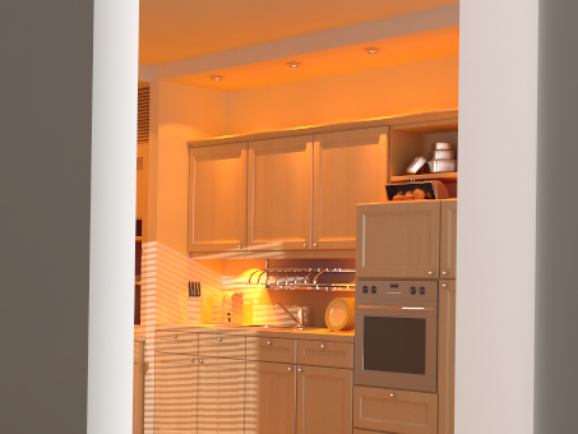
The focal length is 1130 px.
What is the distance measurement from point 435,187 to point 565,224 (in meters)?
3.24

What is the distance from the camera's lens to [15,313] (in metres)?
2.20

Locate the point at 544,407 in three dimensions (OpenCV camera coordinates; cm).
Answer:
(66, 49, 289)

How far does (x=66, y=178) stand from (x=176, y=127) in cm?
574

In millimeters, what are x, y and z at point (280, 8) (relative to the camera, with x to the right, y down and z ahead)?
(-46, -1101, 6048)

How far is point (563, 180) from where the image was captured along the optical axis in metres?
2.98

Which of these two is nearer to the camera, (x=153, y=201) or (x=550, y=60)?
(x=550, y=60)

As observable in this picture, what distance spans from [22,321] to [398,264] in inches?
162

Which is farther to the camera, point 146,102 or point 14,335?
point 146,102

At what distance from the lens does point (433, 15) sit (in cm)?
604

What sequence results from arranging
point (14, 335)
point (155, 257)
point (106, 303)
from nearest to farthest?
point (106, 303), point (14, 335), point (155, 257)

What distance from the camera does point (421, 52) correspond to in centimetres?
665

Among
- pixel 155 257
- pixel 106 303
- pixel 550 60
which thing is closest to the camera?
pixel 106 303

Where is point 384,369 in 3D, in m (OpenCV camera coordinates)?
(0.52, 0.84, 6.16)

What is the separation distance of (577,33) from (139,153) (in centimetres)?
510

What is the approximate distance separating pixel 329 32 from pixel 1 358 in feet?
15.2

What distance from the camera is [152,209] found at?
769 centimetres

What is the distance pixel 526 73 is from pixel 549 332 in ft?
2.21

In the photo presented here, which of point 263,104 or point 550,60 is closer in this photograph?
point 550,60

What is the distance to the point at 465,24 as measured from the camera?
3081mm

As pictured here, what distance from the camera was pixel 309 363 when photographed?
21.5ft

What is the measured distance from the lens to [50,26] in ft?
7.08

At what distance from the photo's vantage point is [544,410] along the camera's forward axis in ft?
9.48
